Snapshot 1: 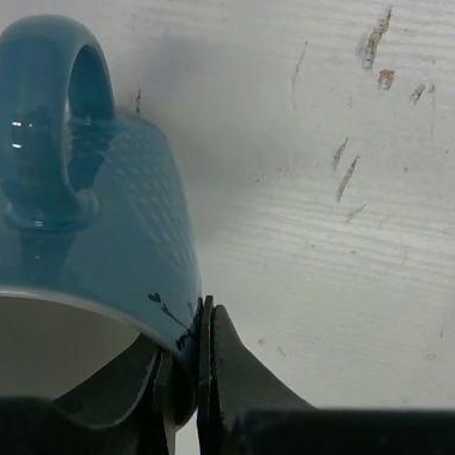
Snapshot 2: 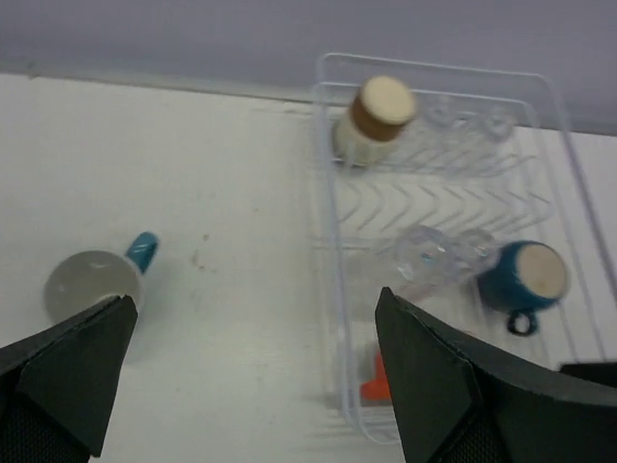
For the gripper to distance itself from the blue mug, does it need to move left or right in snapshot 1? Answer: right
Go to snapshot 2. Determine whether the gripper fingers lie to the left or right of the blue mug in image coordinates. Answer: left
